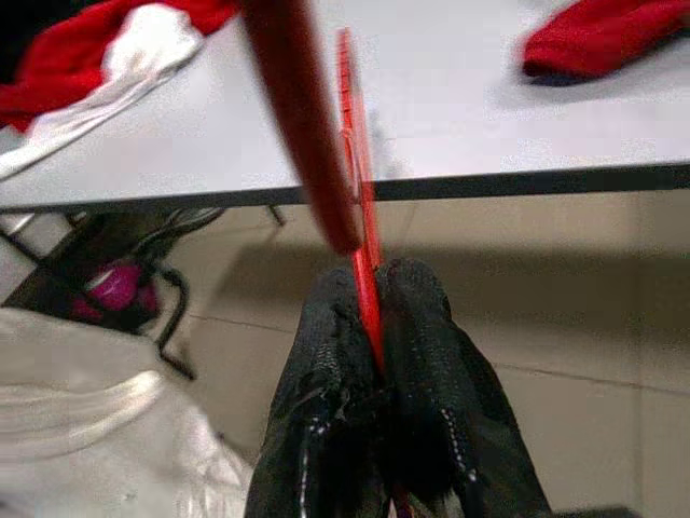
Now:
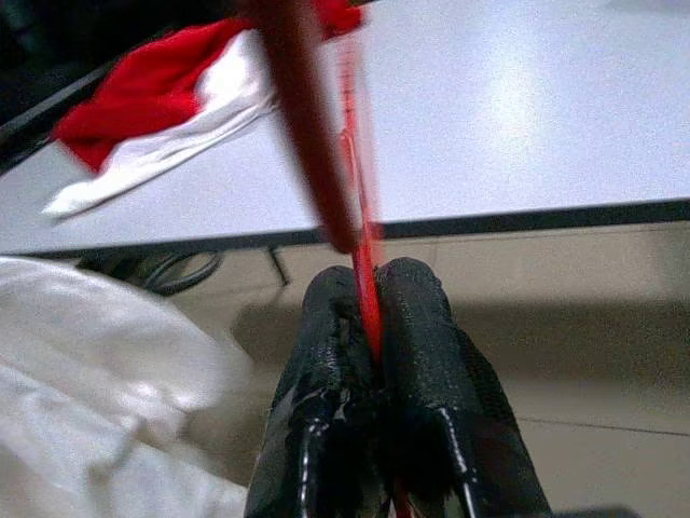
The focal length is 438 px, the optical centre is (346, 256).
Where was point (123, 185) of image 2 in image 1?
[40, 153]
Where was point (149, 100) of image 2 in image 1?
[59, 78]
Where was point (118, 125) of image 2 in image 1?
[34, 102]
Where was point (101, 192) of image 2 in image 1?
[24, 159]
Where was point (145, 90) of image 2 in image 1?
[59, 67]
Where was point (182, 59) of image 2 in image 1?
[88, 37]
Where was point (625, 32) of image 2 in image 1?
out of view
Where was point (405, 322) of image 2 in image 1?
on the gripper
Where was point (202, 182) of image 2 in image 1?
[82, 150]
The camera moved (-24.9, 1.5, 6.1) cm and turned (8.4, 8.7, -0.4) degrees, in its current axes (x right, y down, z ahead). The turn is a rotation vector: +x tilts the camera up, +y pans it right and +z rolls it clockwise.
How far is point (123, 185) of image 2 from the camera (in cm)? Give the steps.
Same point in image 1: (40, 153)
Lens distortion: small
Without the rotation = (40, 153) rotated by (-8.4, -8.7, 0.4) degrees = (-61, 208)
Shift in x = -61 - 123 = -184 px
Pixels from centre = -61 - 346 = -407 px
Depth = (focal length × move right - pixels from centre × move ahead) / shift = (438 × (-24.9) - (-407) × 6.1) / (-184) = (-10906.2 - (-2482.7)) / (-184) = -8423.5 / (-184) = 45.8 cm
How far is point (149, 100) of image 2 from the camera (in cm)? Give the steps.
Same point in image 1: (59, 78)
Lens distortion: small
Without the rotation = (59, 78) rotated by (-8.4, -8.7, 0.4) degrees = (-28, 131)
Shift in x = -28 - 149 = -177 px
Pixels from centre = -28 - 346 = -374 px
Depth = (focal length × move right - pixels from centre × move ahead) / shift = (438 × (-24.9) - (-374) × 6.1) / (-177) = (-10906.2 - (-2281.4)) / (-177) = -8624.8 / (-177) = 48.7 cm
